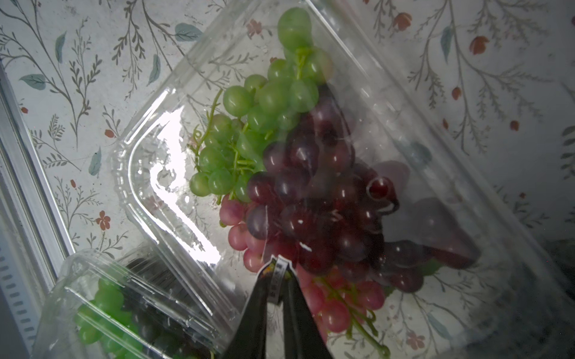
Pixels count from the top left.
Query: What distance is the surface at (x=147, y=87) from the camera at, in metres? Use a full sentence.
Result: In this image, the depth of the surface at (x=147, y=87) is roughly 0.18 m.
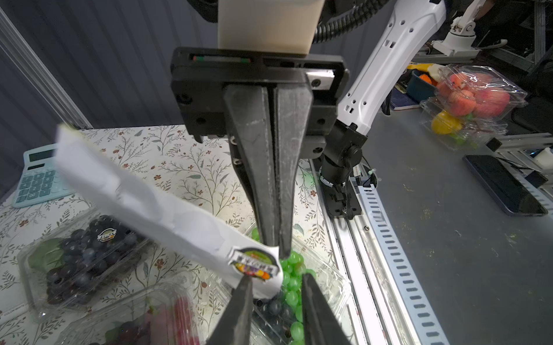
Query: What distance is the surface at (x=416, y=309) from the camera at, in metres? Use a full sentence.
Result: In this image, the depth of the surface at (x=416, y=309) is roughly 0.31 m.
